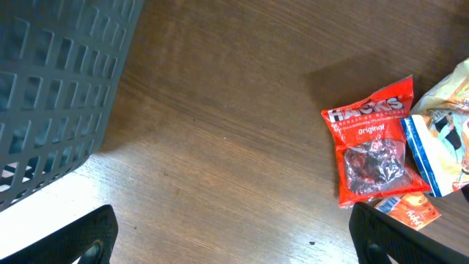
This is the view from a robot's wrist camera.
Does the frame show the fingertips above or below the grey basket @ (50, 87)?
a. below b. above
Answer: a.
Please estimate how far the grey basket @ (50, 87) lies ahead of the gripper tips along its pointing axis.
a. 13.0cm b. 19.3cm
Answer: a.
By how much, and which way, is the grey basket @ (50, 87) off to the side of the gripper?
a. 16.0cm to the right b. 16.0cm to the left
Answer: b.
